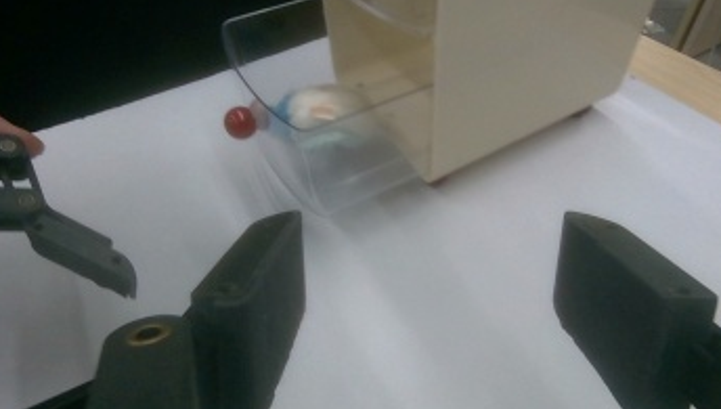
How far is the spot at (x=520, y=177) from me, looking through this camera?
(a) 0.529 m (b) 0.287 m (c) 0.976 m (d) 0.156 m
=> (b) 0.287 m
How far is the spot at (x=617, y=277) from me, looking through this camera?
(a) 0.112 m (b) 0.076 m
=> (b) 0.076 m
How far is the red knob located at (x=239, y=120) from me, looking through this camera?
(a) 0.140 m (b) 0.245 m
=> (b) 0.245 m
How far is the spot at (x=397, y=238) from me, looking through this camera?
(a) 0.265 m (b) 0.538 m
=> (a) 0.265 m
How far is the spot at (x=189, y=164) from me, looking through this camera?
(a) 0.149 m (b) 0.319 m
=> (b) 0.319 m
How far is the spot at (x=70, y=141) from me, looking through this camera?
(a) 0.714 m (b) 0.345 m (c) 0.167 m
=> (b) 0.345 m
